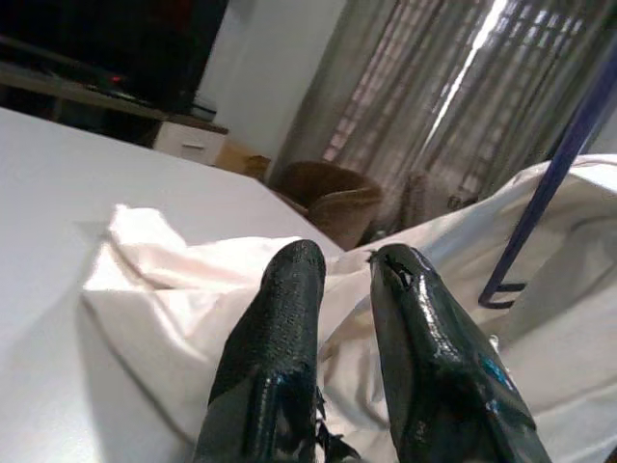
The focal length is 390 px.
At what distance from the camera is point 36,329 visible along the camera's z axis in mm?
232

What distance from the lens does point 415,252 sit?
0.087 meters

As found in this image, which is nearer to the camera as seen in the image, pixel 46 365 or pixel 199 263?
pixel 46 365

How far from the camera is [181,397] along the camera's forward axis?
221 millimetres

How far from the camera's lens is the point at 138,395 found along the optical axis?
21.9 cm

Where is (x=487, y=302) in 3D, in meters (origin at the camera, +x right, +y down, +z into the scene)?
(0.079, 0.032, 0.179)

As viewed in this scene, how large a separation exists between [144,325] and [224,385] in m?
0.205

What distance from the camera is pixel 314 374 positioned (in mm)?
62

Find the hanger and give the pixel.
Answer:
[550, 183]

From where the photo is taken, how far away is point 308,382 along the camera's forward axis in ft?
0.199

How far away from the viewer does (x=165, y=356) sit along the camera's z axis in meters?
0.232

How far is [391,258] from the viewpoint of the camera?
84 mm

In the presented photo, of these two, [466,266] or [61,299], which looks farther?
[61,299]

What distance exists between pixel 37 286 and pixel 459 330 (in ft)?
0.946

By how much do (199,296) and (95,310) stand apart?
0.067 meters

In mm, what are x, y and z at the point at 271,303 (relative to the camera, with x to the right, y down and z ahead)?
(-8, 13, 73)

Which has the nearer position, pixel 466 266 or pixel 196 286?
pixel 466 266

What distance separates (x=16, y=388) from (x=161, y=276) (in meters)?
0.130
